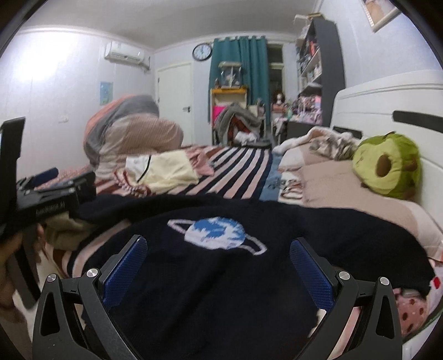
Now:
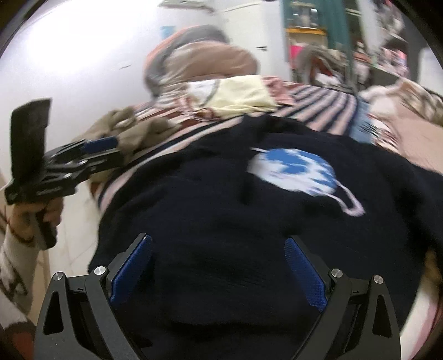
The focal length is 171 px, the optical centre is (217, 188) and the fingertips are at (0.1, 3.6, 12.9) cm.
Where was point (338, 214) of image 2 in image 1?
[248, 257]
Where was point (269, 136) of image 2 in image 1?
[194, 210]
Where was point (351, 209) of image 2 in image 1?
[257, 252]
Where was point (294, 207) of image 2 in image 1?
[216, 259]
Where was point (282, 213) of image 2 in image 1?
[210, 263]
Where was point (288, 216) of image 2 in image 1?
[214, 264]
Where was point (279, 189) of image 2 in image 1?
[205, 249]
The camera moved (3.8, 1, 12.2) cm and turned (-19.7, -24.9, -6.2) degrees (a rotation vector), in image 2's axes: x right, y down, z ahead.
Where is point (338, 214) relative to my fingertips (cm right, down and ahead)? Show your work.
Match in image 1: (248, 257)
Lens distortion: too large to triangulate
Depth by eye ≈ 16.5 cm
Right of the camera ≈ 14.5 cm
Down from the camera ≈ 3.1 cm
From the fingertips = (right, down, depth) - fingertips = (14.5, 3.1, 16.5) - (0.1, 3.6, 12.9) = (14.4, -0.5, 3.6) cm
If I closed now, would that point be between the fingertips? no
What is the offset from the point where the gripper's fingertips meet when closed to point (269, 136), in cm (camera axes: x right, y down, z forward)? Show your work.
Match in image 1: (194, 210)
Lens distortion: too large to triangulate
Depth by eye ≈ 33.0 cm
Right of the camera ≈ 10.8 cm
Down from the camera ≈ -10.8 cm
From the fingertips = (right, down, depth) - fingertips = (10.8, -10.8, 33.0) - (0.1, 3.6, 12.9) = (10.7, -14.4, 20.1) cm
If I closed now, would that point be between the fingertips? no
